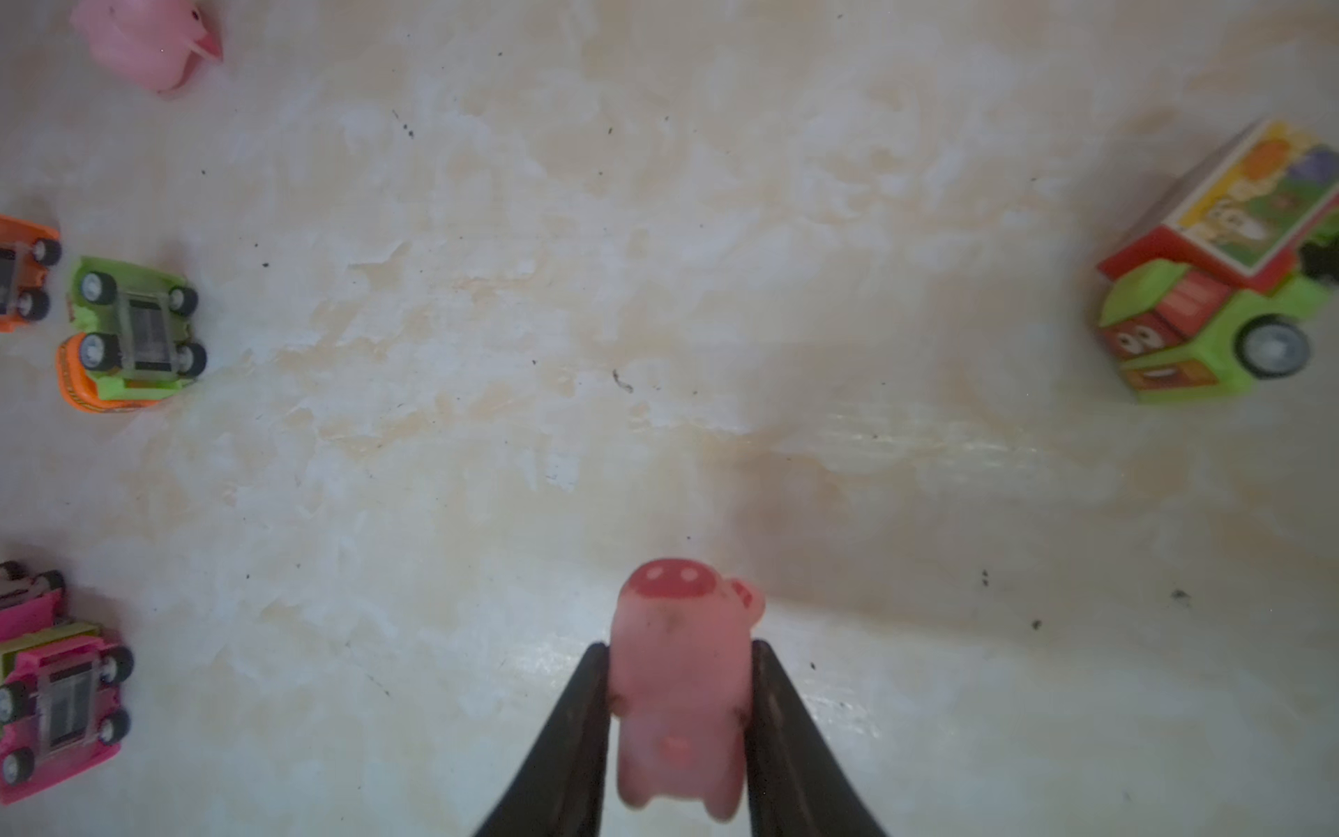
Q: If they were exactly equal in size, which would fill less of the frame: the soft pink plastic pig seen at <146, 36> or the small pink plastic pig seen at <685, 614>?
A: the soft pink plastic pig
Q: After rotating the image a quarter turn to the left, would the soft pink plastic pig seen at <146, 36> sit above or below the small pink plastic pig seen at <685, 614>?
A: below
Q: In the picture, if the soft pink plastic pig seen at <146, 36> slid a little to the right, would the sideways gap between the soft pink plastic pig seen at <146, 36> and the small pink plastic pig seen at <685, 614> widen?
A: no
